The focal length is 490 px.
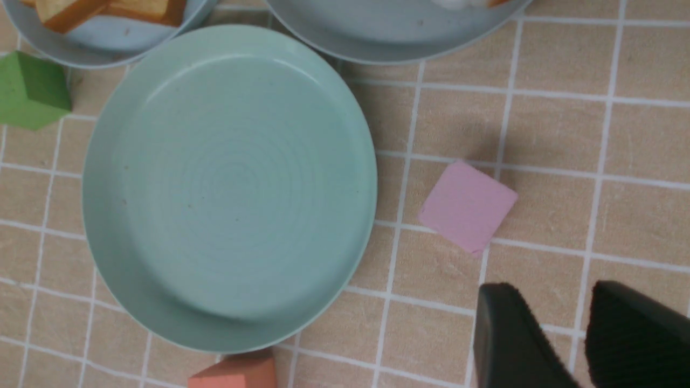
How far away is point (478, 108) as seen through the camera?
0.861ft

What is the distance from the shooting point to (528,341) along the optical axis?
90 mm

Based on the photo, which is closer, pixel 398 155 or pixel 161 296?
pixel 398 155

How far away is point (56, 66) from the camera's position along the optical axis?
33.3cm

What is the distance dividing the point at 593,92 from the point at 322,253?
166 millimetres

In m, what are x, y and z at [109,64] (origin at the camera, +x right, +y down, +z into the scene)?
(-0.151, -0.085, 0.302)

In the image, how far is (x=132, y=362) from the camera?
1.017 feet

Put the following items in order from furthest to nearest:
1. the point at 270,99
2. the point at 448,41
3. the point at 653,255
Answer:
1. the point at 270,99
2. the point at 448,41
3. the point at 653,255

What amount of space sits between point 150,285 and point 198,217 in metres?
0.052

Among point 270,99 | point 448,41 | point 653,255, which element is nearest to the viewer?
point 653,255

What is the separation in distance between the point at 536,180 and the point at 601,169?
0.031 metres

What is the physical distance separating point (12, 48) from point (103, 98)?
9.2 centimetres

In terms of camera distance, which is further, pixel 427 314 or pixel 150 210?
pixel 150 210

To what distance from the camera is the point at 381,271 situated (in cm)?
27.2

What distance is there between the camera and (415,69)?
273 mm

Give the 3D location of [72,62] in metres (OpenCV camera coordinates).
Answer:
(-0.180, -0.090, 0.313)

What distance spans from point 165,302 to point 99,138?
4.30 inches

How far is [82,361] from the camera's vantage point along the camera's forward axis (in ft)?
1.049

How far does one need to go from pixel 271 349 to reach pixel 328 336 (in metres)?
0.036

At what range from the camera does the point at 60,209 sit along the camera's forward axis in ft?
1.086

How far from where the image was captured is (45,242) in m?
0.333

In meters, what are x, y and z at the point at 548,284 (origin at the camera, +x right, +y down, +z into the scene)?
(0.098, 0.042, 0.249)
